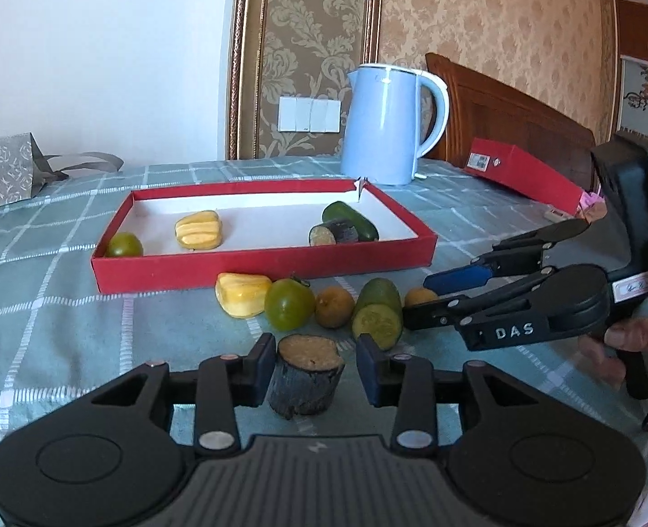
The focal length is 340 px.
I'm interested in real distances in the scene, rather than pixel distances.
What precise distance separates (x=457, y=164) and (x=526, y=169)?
0.34 metres

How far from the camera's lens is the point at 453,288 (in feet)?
0.81

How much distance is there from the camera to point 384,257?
0.31m

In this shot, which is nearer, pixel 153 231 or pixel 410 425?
pixel 410 425

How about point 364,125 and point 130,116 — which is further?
point 130,116

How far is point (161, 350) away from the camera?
0.19 metres

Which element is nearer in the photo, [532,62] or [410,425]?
[410,425]

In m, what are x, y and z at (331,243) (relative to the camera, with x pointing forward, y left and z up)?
(0.311, -0.007, 0.018)

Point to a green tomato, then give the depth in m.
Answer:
(125, 244), 0.254 m

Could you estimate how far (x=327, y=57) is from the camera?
759 mm

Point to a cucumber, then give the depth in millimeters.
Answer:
(352, 219), 351 millimeters

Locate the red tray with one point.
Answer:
[266, 270]

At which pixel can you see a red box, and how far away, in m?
(528, 171), 0.661 m

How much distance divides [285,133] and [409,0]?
631mm

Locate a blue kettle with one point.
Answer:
(383, 125)

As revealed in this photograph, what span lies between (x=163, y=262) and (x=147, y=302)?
0.114ft

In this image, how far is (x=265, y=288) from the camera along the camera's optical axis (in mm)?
237

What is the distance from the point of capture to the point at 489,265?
23.1cm

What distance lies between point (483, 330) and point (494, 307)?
1.5 cm

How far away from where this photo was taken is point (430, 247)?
1.047 feet

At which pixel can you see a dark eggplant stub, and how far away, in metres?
(307, 379), 0.134 metres

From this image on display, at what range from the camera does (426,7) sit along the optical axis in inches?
33.27

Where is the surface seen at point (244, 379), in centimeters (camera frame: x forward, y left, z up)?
(9.6, 2.4, -3.5)
